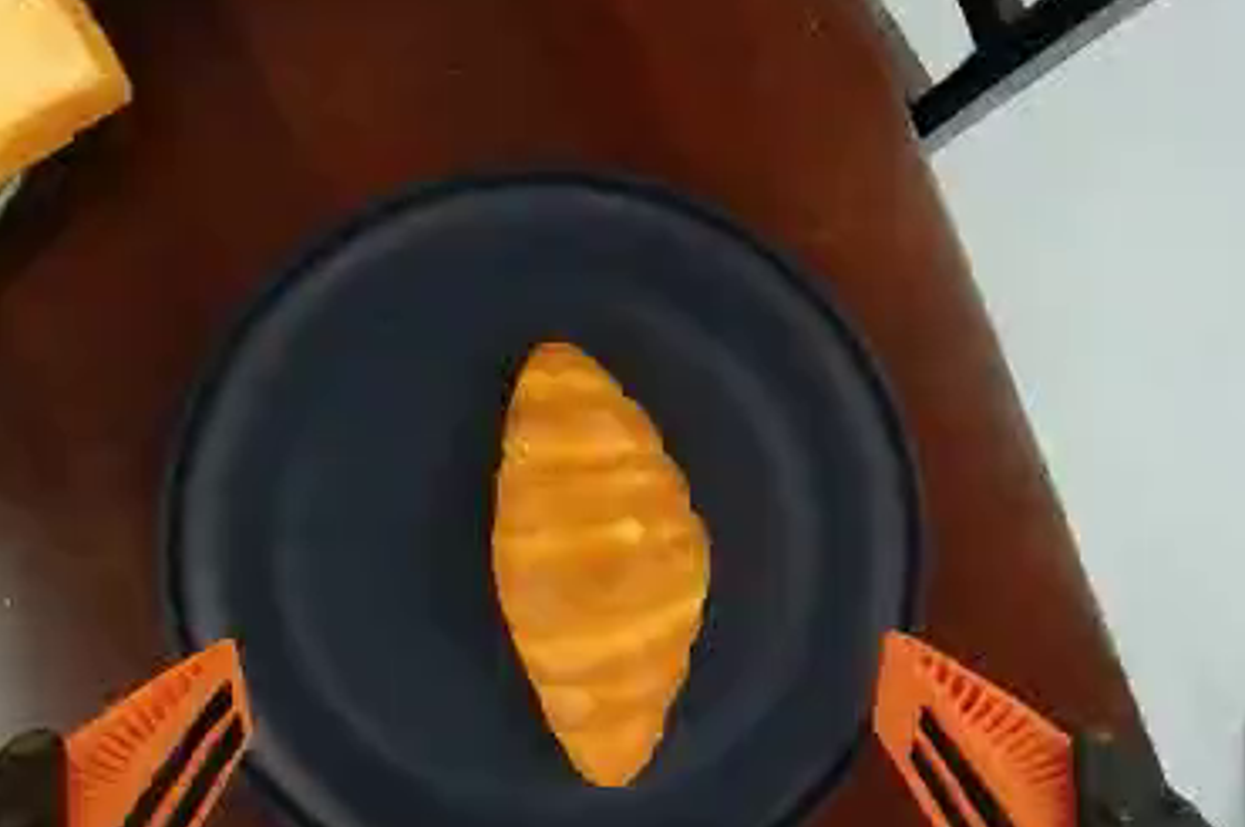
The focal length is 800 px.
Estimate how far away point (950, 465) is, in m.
0.28
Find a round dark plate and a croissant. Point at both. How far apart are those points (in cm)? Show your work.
Round dark plate: at (338, 448), depth ≈ 28.3 cm
Croissant: at (600, 539), depth ≈ 24.0 cm
Difference in the image plane ≈ 9.5 cm
Depth difference = 28.3 − 24.0 = 4.3 cm
Straight-line distance = √(difference in the image plane² + depth difference²) = √(9.5² + 4.3²) = 10.4 cm
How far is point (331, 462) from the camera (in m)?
0.28
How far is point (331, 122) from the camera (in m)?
0.28
